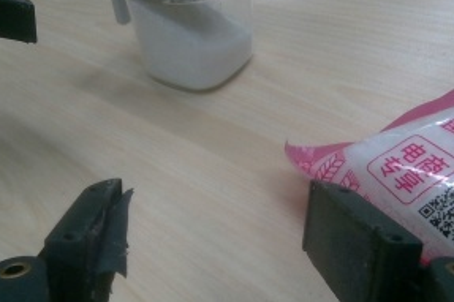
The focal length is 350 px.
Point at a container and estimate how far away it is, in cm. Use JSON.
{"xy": [193, 27], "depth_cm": 21.3}
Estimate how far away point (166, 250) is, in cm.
17.2
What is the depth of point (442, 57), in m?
0.231
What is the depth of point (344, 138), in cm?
19.9
